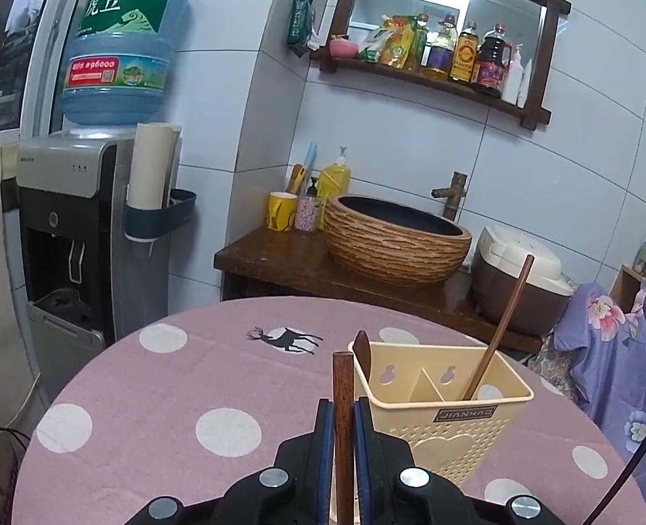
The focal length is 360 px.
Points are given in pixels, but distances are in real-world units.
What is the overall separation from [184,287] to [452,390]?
0.830 m

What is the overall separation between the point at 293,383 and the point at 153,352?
7.73 inches

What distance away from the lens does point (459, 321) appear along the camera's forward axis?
0.740 meters

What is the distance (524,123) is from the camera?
3.179 ft

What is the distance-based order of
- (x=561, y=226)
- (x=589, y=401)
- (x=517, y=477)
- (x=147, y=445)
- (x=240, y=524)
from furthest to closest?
(x=561, y=226)
(x=589, y=401)
(x=517, y=477)
(x=147, y=445)
(x=240, y=524)

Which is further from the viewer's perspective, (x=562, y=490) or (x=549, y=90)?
(x=549, y=90)

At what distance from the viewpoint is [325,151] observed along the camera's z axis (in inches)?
45.85

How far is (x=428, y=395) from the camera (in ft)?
0.899

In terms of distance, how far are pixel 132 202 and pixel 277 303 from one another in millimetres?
364

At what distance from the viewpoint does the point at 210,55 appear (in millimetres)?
746

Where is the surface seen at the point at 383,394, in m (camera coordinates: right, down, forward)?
(0.050, 0.109, 0.280)

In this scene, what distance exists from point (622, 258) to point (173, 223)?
1.486 metres

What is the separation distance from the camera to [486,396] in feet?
0.926

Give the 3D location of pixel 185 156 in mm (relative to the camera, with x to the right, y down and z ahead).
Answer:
(-347, -277, 836)

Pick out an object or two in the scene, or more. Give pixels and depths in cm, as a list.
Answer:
- long brown stick (500, 329): 29.0 cm

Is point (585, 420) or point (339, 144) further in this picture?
point (339, 144)

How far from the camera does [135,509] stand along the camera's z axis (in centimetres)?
22.3

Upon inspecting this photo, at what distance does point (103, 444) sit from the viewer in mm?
277
